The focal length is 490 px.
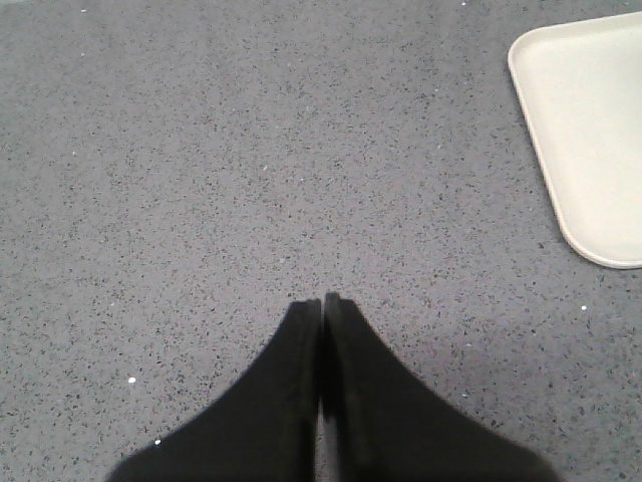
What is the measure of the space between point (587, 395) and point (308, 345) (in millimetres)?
261

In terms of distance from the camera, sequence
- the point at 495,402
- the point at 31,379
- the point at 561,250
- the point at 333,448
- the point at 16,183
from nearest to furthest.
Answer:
the point at 333,448, the point at 495,402, the point at 561,250, the point at 31,379, the point at 16,183

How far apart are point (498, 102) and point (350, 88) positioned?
126 millimetres

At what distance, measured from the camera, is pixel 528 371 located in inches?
11.84

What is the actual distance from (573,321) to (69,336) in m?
0.351

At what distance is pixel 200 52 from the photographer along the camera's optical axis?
501 millimetres

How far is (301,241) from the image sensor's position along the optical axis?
0.373 metres

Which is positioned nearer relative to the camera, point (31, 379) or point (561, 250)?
point (561, 250)

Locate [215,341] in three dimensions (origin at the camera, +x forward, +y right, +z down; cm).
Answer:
(34.6, -7.5, 8.6)

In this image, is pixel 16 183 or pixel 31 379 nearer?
pixel 31 379

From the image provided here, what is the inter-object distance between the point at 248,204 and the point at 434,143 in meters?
0.158

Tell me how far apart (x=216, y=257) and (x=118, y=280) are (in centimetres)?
7.9

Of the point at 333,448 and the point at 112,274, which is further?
the point at 112,274

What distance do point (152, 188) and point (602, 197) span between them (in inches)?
13.77

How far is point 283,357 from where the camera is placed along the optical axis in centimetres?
9.0

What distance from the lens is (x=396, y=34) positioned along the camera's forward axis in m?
0.464

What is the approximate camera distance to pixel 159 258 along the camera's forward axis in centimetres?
38.8

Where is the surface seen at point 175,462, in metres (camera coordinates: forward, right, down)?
(0.060, -0.018, 0.029)

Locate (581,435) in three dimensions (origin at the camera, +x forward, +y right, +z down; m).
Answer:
(0.279, 0.146, 0.122)

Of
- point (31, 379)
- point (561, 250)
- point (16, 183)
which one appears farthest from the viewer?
point (16, 183)

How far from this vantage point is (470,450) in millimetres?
62

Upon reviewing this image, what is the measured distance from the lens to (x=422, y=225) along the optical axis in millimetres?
362

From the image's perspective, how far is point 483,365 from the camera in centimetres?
30.7
